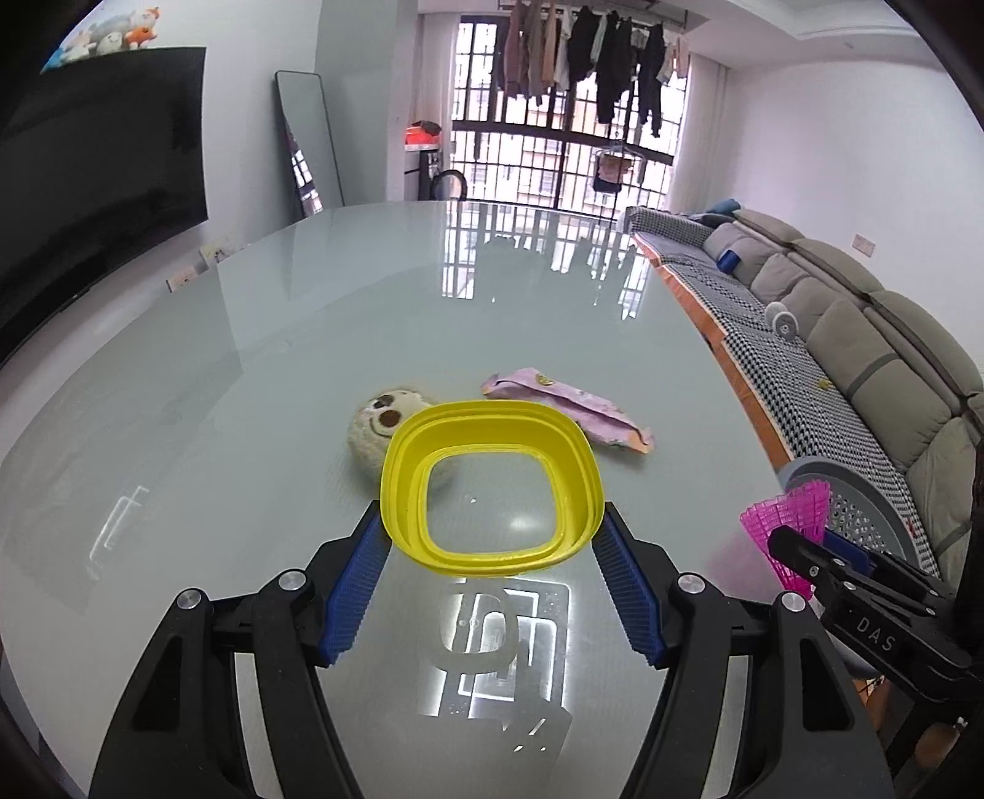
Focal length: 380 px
Q1. How wide does the yellow plastic container @ (x=435, y=434) measure?
A1. 2.8 inches

Q2. Between the yellow plastic container @ (x=435, y=434) and the pink snack wrapper @ (x=596, y=414), which is at greater depth?
A2. the pink snack wrapper

Q3. need distance the round plush toy @ (x=380, y=417) to the yellow plastic container @ (x=435, y=434)
A3. 3.6 inches

